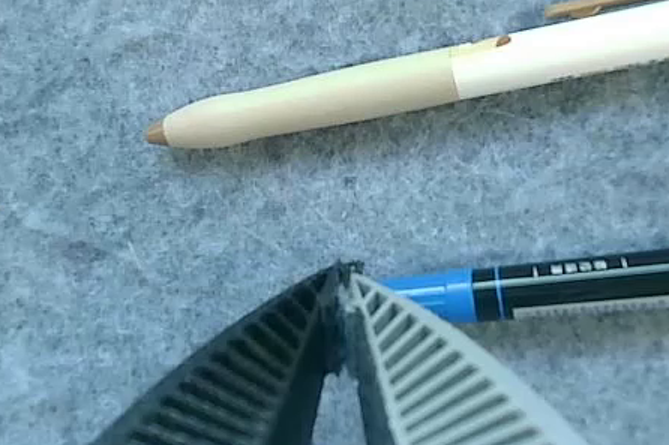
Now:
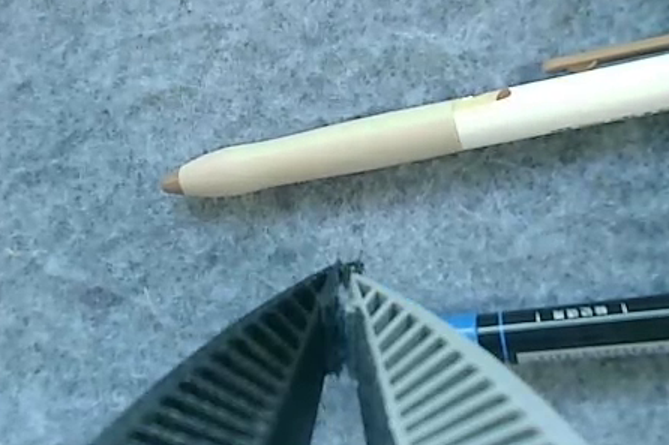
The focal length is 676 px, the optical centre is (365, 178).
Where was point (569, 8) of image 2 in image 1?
out of view
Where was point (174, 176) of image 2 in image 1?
[159, 126]
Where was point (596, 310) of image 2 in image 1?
[595, 265]
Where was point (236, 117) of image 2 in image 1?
[222, 65]
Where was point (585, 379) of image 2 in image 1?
[581, 334]
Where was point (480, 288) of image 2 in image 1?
[476, 242]
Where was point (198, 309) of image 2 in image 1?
[185, 264]
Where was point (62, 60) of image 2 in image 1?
[38, 5]
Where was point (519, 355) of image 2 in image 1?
[515, 311]
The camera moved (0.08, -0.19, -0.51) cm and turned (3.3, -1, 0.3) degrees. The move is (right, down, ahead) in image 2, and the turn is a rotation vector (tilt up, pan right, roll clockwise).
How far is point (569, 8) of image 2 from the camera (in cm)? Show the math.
Match in image 1: out of view, so can't triangulate
Depth ≈ 14.0 cm
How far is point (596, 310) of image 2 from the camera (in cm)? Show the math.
Match in image 1: (595, 265)
Lens distortion: small
Without the rotation = (595, 265) rotated by (-3.3, 1, -0.3) degrees = (611, 304)
Shift in x = 611 − 596 = 15 px
Pixels from centre = 611 − 365 = 246 px
Depth = (focal length × move right − pixels from centre × move ahead) ÷ shift = (676 × 0.08 − 246 × (-0.51)) ÷ 15 = (54.08 − (-125.46)) ÷ 15 = 179.54 ÷ 15 = 12.0 cm
